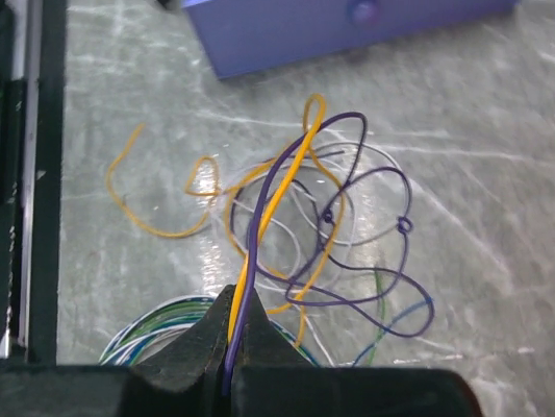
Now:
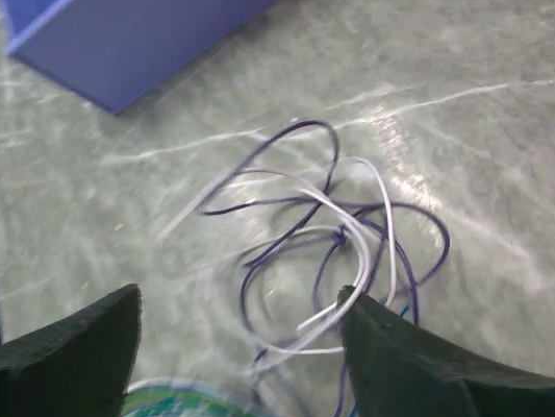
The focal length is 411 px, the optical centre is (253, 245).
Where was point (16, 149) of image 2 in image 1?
[114, 76]
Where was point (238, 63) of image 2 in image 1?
[337, 76]
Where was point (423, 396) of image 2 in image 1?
on the gripper
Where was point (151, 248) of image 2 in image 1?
[226, 193]
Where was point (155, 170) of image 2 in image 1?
[245, 134]
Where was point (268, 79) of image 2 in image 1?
[357, 97]
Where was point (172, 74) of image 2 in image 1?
[279, 65]
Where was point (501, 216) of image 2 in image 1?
[497, 242]
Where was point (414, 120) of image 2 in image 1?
[457, 162]
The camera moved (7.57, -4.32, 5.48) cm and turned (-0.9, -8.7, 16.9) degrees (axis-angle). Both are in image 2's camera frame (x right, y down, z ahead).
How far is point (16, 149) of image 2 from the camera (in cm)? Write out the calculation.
Match in image 1: (114, 76)
Lens distortion: small
Without the rotation = (114, 76) rotated by (0.9, 8.7, -16.9) degrees = (138, 114)
Disparity in x = 138 - 16 = 122 px
Pixels from centre = 138 - 253 = -115 px
Depth = (focal length * move right - pixels from centre * move ahead) / disparity = (411 * 7.57 - (-115) * 5.48) / 122 = (3111.27 - (-630.2)) / 122 = 3741.47 / 122 = 30.7 cm
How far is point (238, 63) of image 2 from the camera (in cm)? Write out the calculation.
Match in image 1: (337, 76)
Lens distortion: small
Without the rotation = (337, 76) rotated by (0.9, 8.7, -16.9) degrees = (347, 35)
Disparity in x = 347 - 238 = 109 px
Pixels from centre = 347 - 253 = 94 px
Depth = (focal length * move right - pixels from centre * move ahead) / disparity = (411 * 7.57 - 94 * 5.48) / 109 = (3111.27 - 515.12) / 109 = 2596.15 / 109 = 23.8 cm
